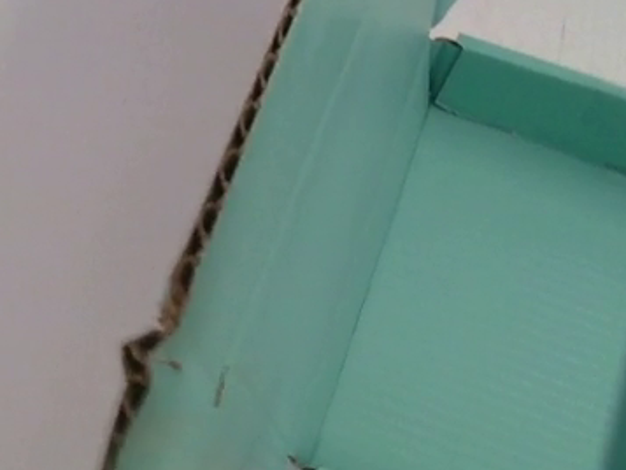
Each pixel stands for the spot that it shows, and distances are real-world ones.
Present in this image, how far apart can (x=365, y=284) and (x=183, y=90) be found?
11.0cm

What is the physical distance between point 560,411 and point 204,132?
6.31 inches

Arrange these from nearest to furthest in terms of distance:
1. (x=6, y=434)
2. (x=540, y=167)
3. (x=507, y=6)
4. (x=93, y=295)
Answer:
1. (x=6, y=434)
2. (x=93, y=295)
3. (x=540, y=167)
4. (x=507, y=6)

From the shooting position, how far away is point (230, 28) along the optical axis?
0.286 m

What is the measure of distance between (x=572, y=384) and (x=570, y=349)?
1.2 centimetres

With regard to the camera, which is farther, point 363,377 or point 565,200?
point 565,200

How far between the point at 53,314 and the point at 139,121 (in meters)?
0.083

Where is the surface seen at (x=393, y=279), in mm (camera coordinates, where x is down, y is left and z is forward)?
(16, -27, 244)

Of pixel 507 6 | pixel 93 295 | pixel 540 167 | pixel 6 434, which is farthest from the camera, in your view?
pixel 507 6

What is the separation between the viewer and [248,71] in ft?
0.913

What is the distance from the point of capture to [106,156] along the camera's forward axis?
0.261 meters

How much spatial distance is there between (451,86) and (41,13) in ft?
0.566

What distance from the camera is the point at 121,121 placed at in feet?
0.876

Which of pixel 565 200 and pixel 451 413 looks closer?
pixel 451 413

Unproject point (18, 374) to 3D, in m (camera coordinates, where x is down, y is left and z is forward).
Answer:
(0.048, 0.102, 0.226)

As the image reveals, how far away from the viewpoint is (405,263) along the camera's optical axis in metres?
0.247

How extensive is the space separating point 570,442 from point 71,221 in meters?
0.188

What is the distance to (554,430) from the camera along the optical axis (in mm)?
228

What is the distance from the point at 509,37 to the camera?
29.0 cm

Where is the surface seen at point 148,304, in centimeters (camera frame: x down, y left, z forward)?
(2.5, 5.9, 23.9)

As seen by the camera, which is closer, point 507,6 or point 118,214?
point 118,214

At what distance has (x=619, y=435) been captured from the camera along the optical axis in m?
0.228

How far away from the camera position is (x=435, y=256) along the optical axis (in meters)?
0.249
